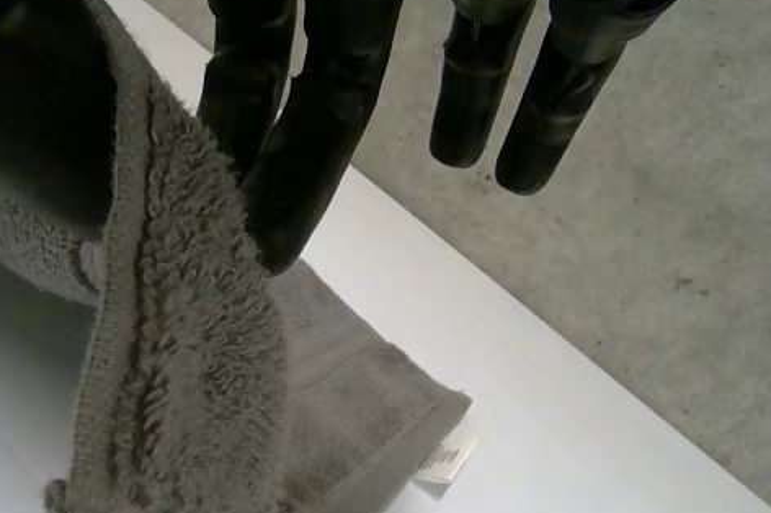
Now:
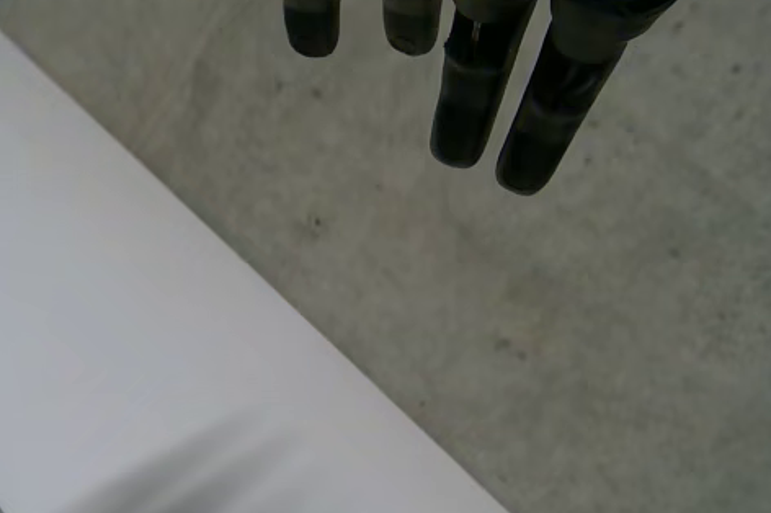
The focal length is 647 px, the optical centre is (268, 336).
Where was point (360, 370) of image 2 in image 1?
[534, 314]
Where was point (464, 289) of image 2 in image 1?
[641, 231]
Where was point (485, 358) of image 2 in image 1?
[665, 297]
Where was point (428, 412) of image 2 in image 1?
[605, 351]
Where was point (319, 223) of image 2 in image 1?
[489, 178]
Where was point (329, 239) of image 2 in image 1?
[499, 192]
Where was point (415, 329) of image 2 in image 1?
[590, 272]
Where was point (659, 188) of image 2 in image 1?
out of view
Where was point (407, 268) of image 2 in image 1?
[581, 215]
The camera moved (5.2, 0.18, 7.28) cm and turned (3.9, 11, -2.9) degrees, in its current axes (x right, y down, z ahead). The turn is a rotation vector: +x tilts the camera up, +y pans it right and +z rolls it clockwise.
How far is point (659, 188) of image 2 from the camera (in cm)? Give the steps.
In image 1: out of view, so can't triangulate
Estimated depth ≈ 49.0 cm
